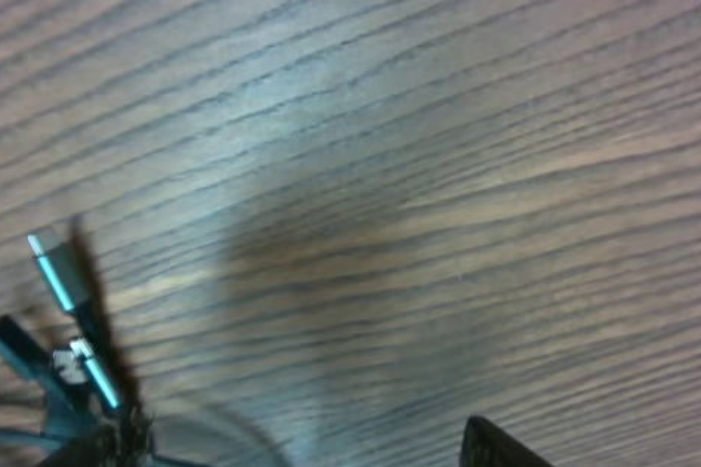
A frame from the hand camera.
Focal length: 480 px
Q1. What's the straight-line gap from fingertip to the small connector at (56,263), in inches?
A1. 4.8 inches

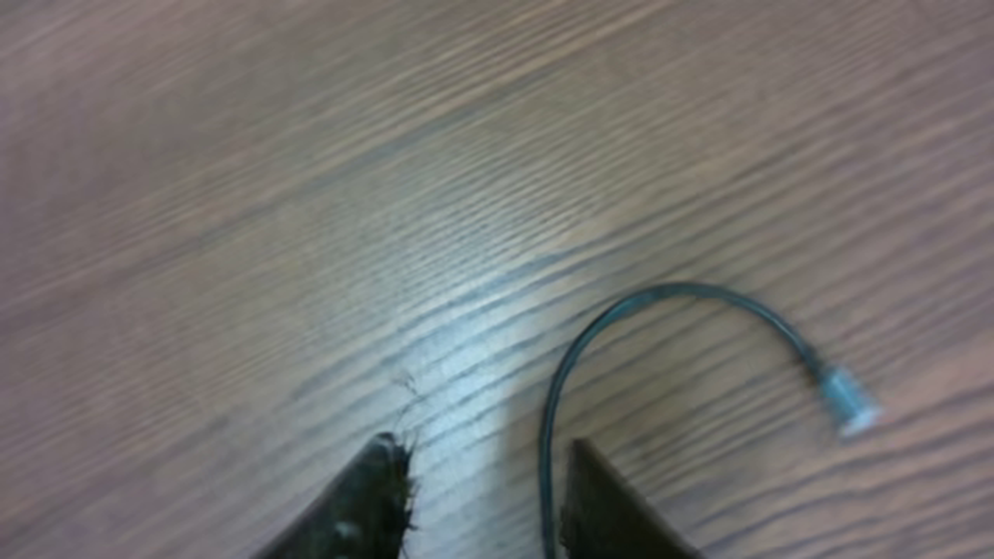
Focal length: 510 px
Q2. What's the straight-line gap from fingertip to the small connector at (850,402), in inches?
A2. 7.6 inches

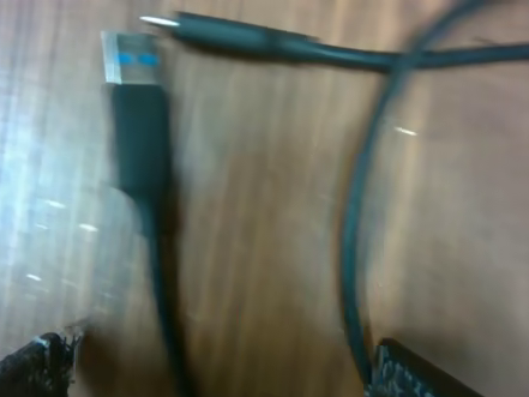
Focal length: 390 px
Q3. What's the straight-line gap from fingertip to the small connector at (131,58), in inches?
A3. 3.1 inches

